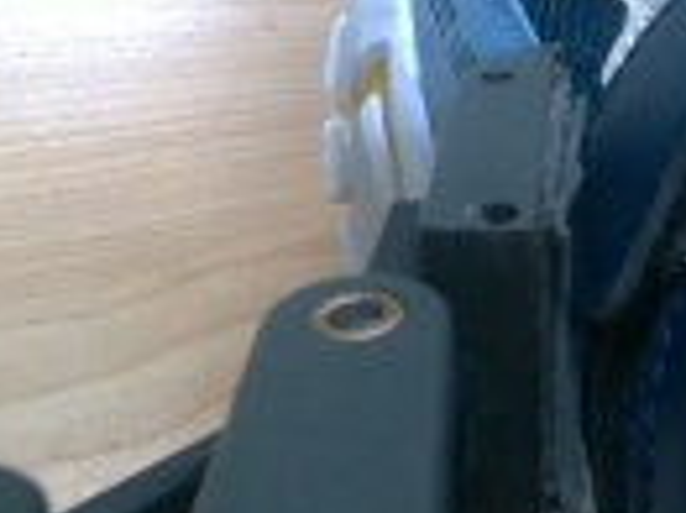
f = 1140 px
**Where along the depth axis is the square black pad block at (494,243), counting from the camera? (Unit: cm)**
8.2

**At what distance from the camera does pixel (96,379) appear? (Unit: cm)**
21.6

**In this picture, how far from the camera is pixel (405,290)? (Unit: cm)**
8.0

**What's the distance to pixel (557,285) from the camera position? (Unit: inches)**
3.4

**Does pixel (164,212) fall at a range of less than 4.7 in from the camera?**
no

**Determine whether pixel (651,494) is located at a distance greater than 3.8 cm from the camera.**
yes

